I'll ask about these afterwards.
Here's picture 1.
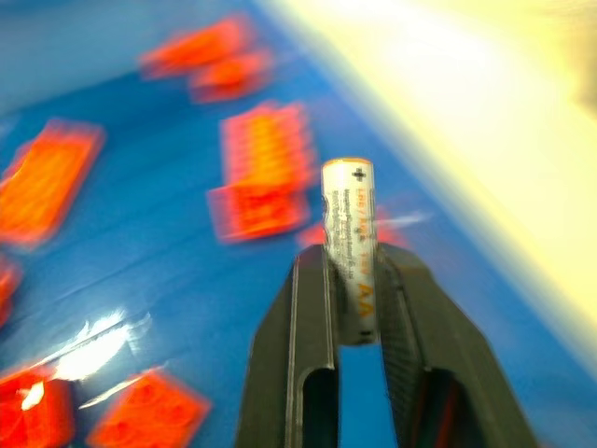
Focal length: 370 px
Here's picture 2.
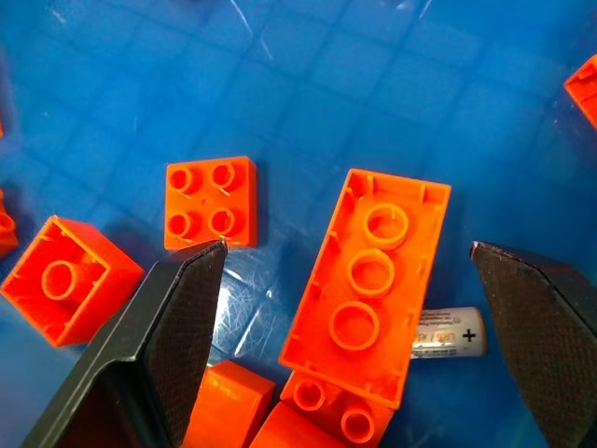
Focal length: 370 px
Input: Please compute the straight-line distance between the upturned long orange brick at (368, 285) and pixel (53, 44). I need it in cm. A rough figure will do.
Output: 19
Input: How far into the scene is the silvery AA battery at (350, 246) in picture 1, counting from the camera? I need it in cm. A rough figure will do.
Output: 9
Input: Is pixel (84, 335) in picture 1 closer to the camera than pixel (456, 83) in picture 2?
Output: no
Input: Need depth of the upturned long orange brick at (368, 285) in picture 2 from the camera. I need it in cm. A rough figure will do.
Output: 11
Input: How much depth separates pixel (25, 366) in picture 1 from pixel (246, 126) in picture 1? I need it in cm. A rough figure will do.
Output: 6
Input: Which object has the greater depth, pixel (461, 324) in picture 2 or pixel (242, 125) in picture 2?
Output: pixel (242, 125) in picture 2
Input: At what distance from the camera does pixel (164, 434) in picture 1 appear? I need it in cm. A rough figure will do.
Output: 15
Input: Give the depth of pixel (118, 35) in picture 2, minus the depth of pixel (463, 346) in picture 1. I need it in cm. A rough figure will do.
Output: 11
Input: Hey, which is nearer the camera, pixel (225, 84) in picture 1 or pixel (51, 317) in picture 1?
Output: pixel (51, 317) in picture 1
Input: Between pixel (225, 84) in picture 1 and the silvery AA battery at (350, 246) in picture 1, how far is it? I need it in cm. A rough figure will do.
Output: 19
